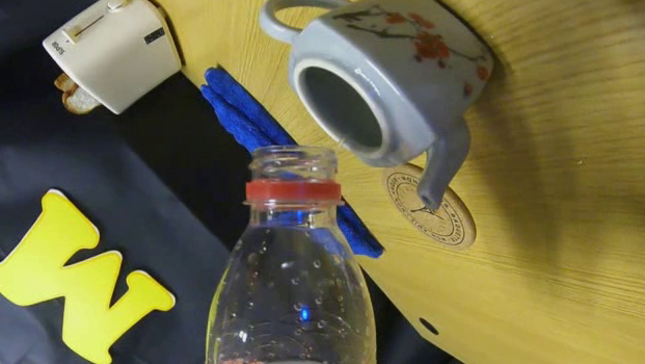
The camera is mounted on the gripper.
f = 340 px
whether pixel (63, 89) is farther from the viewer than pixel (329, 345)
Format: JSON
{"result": true}
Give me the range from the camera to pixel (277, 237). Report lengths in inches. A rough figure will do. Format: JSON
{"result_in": 4}
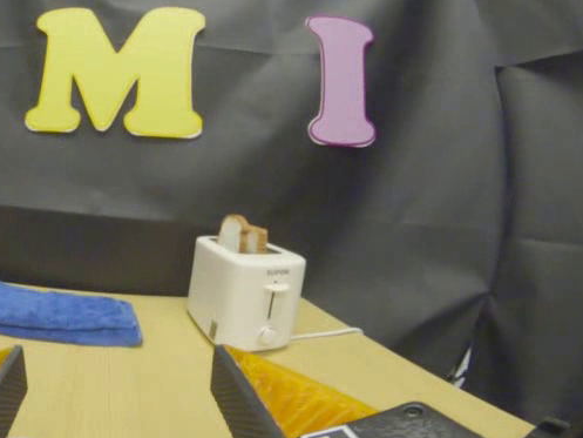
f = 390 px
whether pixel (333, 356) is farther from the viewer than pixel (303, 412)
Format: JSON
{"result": true}
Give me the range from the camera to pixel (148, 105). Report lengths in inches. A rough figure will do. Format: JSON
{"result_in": 25}
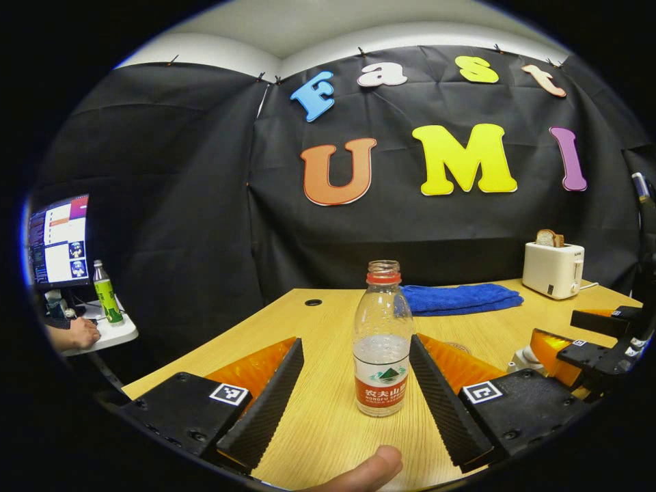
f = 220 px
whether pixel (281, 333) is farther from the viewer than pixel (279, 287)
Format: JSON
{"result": false}
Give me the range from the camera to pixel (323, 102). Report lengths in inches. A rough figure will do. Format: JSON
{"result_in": 30}
